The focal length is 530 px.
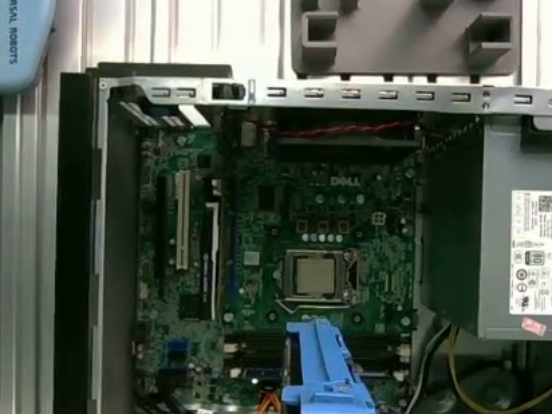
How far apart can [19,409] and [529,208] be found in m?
0.465

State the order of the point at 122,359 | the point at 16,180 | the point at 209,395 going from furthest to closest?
the point at 16,180 > the point at 209,395 > the point at 122,359

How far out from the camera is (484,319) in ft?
1.057

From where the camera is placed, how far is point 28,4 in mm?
456

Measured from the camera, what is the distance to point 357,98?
316 millimetres

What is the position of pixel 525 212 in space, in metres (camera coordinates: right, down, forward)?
(0.156, 0.003, 0.324)

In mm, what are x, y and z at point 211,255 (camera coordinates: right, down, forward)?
(-48, 36, 398)

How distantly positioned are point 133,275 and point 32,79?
0.187 m

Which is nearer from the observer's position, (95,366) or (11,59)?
(95,366)

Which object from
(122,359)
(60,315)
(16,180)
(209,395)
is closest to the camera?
(60,315)

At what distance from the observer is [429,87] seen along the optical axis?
314 millimetres

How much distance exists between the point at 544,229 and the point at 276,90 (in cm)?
18.6

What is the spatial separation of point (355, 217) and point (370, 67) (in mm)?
136

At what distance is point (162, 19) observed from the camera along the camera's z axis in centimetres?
49.4

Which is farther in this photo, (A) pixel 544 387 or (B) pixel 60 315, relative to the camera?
(A) pixel 544 387

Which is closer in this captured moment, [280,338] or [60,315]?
[60,315]

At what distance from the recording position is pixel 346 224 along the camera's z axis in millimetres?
461

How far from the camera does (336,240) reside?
18.32 inches

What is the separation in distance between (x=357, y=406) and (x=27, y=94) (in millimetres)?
464

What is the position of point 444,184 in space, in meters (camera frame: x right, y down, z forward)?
(0.131, -0.018, 0.411)

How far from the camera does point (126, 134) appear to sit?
1.324ft

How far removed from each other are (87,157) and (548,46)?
16.39 inches

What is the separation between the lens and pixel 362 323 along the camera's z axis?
46.3 centimetres
